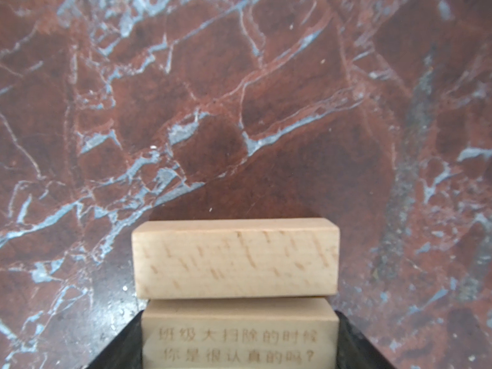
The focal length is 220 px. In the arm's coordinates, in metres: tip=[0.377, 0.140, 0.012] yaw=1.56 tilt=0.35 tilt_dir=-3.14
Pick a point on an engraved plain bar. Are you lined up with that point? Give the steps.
Engraved plain bar: pixel (237, 345)
Where the gripper would land: (234, 320)
Error right in the picture ≈ 0.001 m
Error up in the picture ≈ 0.002 m
Picture right, in the arm's axes = (cos(yaw), sin(yaw)) = (cos(1.56), sin(1.56)) = (0.011, 1.000)
Picture up, in the arm's axes = (-sin(yaw), cos(yaw)) = (-1.000, 0.011)
Move = error right × picture right + error up × picture up = 0.001 × (0.011, 1.000) + 0.002 × (-1.000, 0.011) = (-0.002, 0.001) m
Target = tip + move = (0.377, 0.140) + (-0.002, 0.001) = (0.375, 0.141) m
Distance to move = √((-0.002)² + 0.001²) = 0.002 m
Lined up (within 0.02 m)? 0.002 < 0.02, so yes
